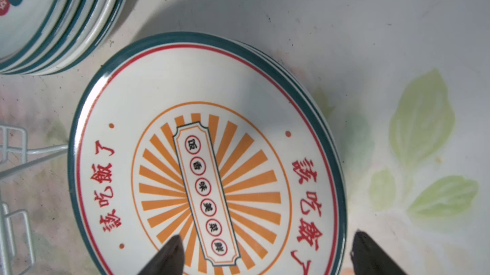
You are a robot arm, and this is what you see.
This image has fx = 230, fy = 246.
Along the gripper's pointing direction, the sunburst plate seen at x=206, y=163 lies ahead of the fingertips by 0.052 metres.
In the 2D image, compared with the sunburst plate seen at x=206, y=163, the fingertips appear lower.
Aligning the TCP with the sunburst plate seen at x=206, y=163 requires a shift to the left.
